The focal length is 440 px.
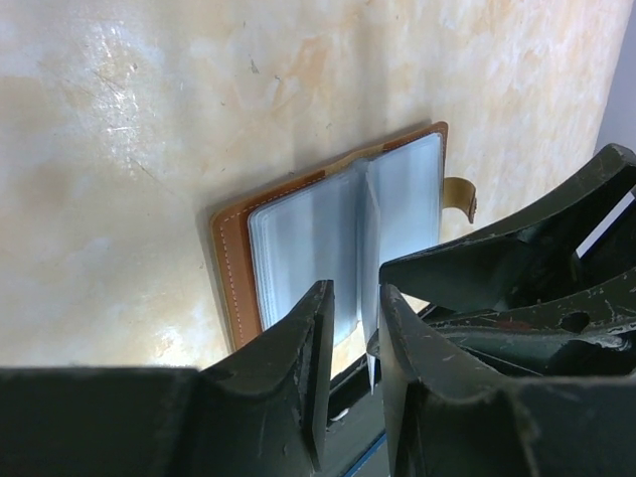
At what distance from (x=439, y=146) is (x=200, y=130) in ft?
0.47

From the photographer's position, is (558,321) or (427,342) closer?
(427,342)

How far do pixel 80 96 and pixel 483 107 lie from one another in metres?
0.26

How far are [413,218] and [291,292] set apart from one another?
0.300 ft

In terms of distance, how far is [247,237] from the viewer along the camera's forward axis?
17.3 centimetres

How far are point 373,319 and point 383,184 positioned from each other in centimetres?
7.6

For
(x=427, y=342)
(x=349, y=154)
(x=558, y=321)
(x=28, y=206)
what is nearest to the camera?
(x=427, y=342)

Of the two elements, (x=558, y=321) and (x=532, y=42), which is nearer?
(x=558, y=321)

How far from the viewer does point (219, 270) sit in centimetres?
17.4

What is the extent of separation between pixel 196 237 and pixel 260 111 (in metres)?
0.05

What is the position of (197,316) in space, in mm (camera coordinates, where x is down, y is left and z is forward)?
(31, 47, 174)

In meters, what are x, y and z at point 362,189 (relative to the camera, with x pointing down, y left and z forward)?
(-0.024, -0.022, 0.210)

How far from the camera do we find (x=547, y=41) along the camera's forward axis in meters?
0.35

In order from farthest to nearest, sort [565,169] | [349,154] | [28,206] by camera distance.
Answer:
[565,169] → [349,154] → [28,206]

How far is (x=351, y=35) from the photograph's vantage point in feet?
0.61

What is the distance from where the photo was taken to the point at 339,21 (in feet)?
0.59

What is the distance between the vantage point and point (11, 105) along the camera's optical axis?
112mm

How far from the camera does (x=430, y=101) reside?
24.6 cm

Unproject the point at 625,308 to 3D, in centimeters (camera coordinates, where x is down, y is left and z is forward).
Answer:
(2.2, -9.8, 13.0)

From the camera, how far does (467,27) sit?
0.821 feet

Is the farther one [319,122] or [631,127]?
[631,127]

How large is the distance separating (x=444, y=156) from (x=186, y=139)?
16.7cm

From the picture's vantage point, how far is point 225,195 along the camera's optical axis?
16.6 cm
